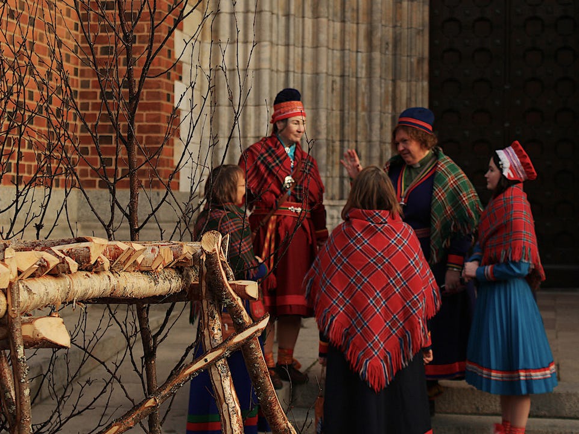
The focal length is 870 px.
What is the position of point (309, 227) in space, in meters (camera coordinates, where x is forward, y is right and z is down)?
(5.13, 0.11, 0.06)

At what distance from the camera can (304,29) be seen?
885cm

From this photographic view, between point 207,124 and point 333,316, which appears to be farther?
point 207,124

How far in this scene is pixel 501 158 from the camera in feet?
14.5

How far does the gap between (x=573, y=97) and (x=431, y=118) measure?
5.92m

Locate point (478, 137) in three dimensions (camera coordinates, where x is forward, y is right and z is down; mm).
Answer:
(10196, 2189, -926)

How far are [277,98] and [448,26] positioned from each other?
5.60 m

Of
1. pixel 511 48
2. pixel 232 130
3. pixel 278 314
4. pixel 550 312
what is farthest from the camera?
pixel 511 48

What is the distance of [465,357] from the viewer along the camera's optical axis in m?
4.69

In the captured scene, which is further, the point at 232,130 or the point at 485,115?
the point at 485,115

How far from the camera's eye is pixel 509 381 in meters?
4.23

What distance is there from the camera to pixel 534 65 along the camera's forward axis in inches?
401

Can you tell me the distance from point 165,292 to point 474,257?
2.91 meters

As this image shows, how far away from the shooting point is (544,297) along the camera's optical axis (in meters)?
9.40

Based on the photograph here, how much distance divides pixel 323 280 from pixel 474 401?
1.52m

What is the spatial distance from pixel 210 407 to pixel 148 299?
2278 mm

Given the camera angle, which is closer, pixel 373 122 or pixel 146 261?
pixel 146 261

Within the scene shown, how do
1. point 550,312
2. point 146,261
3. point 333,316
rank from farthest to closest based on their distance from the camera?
point 550,312
point 333,316
point 146,261

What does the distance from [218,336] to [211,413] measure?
2.25 metres

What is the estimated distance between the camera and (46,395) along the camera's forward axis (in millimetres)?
4984

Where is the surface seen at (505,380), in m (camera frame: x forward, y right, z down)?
(4.24, 1.04, 0.79)

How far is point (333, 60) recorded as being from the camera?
360 inches

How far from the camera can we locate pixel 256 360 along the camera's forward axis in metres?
1.99
